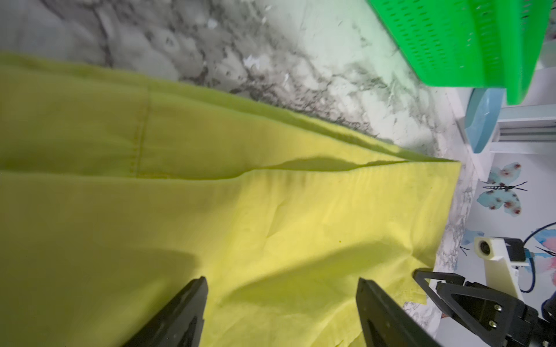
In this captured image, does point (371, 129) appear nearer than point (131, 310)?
No

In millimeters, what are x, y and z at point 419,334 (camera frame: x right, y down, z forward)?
(45, 47, 63)

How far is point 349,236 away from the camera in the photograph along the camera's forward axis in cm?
19.6

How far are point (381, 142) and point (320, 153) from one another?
113mm

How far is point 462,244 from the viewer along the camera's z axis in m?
0.610

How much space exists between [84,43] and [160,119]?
0.138 ft

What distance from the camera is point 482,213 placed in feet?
1.942

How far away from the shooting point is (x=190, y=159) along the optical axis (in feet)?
0.347

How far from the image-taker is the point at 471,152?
485 mm

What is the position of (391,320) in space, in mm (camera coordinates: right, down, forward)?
(39, 47, 68)

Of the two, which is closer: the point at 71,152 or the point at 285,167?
the point at 71,152

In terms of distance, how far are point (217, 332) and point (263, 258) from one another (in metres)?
0.054

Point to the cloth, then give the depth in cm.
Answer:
(240,210), 12.4 cm

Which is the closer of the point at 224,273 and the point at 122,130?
the point at 122,130

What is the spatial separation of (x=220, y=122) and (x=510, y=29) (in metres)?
0.210

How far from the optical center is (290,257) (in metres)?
0.154

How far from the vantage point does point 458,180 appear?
0.478 m

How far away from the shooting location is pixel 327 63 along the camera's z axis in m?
0.171
